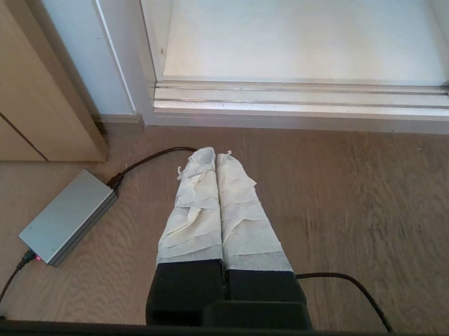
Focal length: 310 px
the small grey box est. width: 10.8 cm
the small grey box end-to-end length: 20.7 cm
